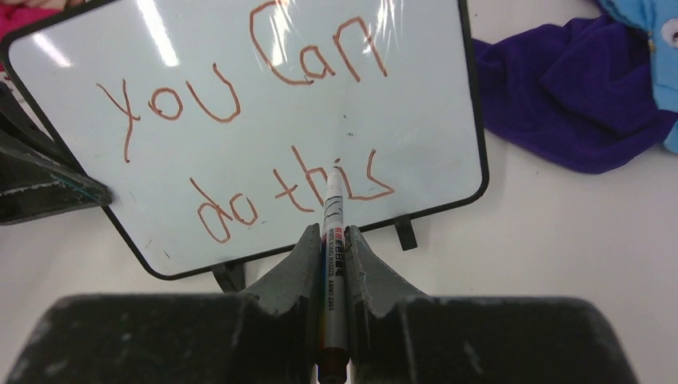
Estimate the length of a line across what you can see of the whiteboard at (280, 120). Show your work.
Physical size: about 29.2 cm
Endpoints: (67, 148), (472, 96)
Size in pixels = sqrt((472 - 67)^2 + (148 - 96)^2) = 408 px
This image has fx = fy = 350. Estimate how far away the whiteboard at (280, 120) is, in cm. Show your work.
Distance from the camera = focal length * physical size / size in pixels = 350 * 29.2 / 408 = 25.0 cm
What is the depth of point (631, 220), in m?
0.290
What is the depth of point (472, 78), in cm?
24.1
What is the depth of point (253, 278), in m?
0.317
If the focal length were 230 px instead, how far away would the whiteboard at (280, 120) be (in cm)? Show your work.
Distance from the camera = focal length * physical size / size in pixels = 230 * 29.2 / 408 = 16.5 cm
